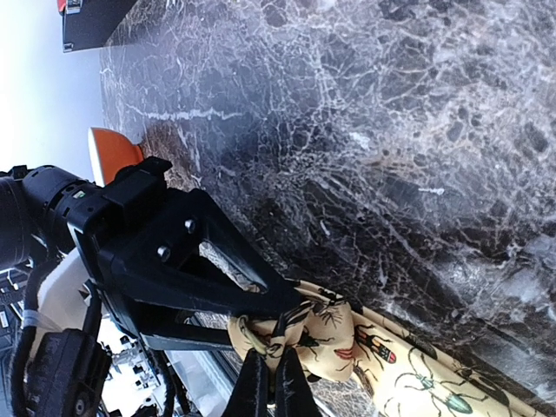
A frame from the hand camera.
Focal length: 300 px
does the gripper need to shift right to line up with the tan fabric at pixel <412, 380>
yes

